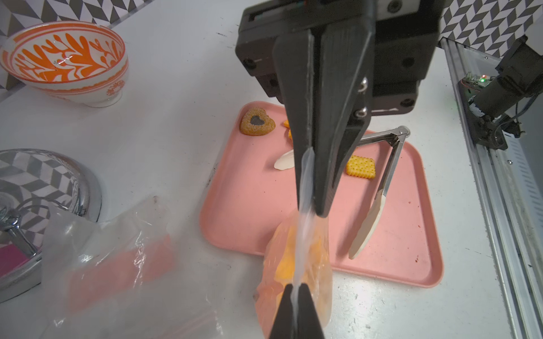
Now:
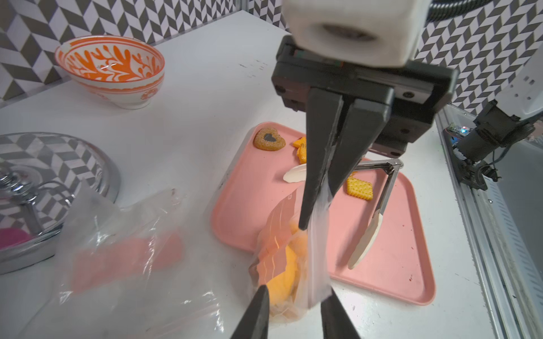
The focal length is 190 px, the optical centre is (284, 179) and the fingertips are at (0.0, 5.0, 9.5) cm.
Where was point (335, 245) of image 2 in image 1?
[335, 233]
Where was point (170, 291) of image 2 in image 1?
[166, 301]
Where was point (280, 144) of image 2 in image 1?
[269, 126]
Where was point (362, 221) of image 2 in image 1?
[363, 204]
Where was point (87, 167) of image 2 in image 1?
[63, 180]
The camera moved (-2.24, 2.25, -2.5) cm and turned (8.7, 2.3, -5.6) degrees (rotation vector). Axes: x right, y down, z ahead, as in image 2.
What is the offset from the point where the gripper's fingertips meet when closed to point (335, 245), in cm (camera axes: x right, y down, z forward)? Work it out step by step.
In image 1: (335, 233)
Lens distortion: small
Corrected for the turn = (335, 233) rotated by (-8.7, -2.3, 5.6) degrees = (322, 270)
Parallax in y = 270 - 245 = 25 px
Pixels from centre = 270 - 179 = 91 px
Depth = (focal length * move down - pixels from centre * move ahead) / parallax = (190 * 2.25 - 91 * (-2.5)) / 25 = (427.5 - (-227.5)) / 25 = 655 / 25 = 26.2 cm
Right of the camera ≈ 6.9 cm
Down from the camera ≈ 8.5 cm
From the fingertips = (right, down, depth) - fingertips = (6.9, 8.5, 26.2) - (0.0, 5.0, 9.5) = (6.9, 3.5, 16.7) cm
Is that point where the fingertips would close? no
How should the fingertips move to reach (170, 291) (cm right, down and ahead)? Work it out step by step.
In image 1: (166, 301)
Lens distortion: small
Corrected for the turn = (166, 301) rotated by (-8.7, -2.3, 5.6) degrees = (125, 336)
Parallax in x = 125 - 170 = -45 px
Pixels from centre = 125 - 284 = -159 px
Depth = (focal length * move right - pixels from centre * move ahead) / parallax = (190 * (-2.24) - (-159) * (-2.5)) / (-45) = (-425.6 - 397.5) / (-45) = -823.1 / (-45) = 18.3 cm
Right of the camera ≈ -11.1 cm
Down from the camera ≈ 10.1 cm
From the fingertips = (right, down, depth) - fingertips = (-11.1, 10.1, 18.3) - (0.0, 5.0, 9.5) = (-11.1, 5.1, 8.8) cm
Is that point where the fingertips would close? no
